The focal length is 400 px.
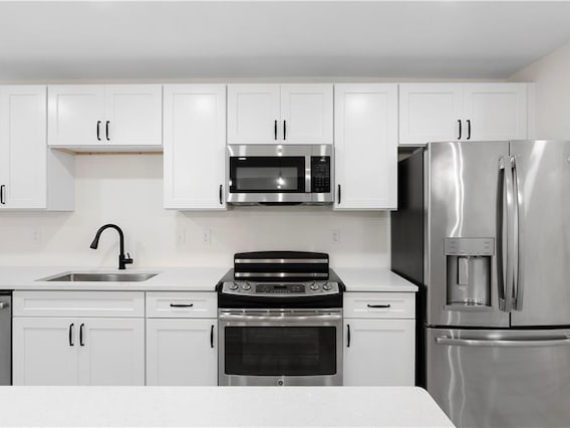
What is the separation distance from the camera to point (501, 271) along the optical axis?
2220mm

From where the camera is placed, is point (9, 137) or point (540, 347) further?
point (9, 137)

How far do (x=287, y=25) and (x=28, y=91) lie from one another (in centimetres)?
187

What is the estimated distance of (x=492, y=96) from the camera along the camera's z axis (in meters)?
2.71

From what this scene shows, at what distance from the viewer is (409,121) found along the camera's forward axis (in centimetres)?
271

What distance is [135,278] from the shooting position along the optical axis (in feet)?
9.56

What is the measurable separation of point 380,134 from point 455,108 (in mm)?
531

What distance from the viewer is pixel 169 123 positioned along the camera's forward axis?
8.93ft

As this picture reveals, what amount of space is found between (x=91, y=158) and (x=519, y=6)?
9.66 feet

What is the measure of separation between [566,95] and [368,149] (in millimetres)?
1176

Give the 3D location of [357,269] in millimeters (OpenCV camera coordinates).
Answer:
(552, 423, 3039)

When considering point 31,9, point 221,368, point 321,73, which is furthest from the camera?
point 321,73

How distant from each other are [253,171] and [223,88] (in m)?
0.60

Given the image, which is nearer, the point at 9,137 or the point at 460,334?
the point at 460,334

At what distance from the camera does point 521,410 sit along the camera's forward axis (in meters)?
2.24

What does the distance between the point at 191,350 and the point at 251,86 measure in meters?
1.74

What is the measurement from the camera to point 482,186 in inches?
88.4

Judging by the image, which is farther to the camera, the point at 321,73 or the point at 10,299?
the point at 321,73

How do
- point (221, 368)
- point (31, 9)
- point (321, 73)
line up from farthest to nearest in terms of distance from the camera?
point (321, 73) → point (221, 368) → point (31, 9)

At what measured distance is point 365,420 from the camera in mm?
817

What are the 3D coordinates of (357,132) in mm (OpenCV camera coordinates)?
(493, -554, 2711)

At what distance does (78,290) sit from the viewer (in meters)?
2.43

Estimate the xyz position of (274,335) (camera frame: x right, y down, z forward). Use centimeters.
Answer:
(-6, 72, 238)
